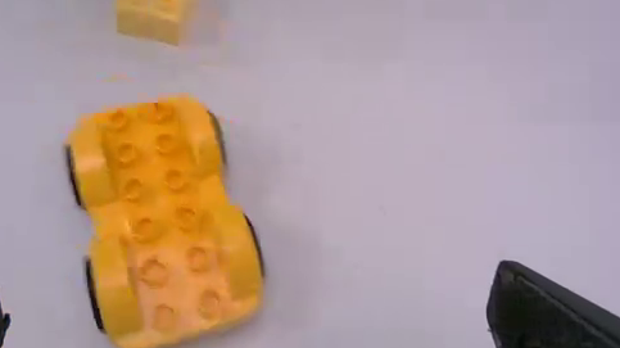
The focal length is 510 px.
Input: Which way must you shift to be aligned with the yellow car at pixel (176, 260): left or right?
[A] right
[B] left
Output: [B]
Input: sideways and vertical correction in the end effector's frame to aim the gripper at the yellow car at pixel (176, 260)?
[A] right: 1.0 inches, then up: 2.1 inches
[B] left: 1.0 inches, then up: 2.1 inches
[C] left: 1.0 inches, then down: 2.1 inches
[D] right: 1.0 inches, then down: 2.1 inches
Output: [C]
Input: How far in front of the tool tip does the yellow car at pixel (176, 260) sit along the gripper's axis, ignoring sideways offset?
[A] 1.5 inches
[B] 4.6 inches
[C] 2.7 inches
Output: [C]
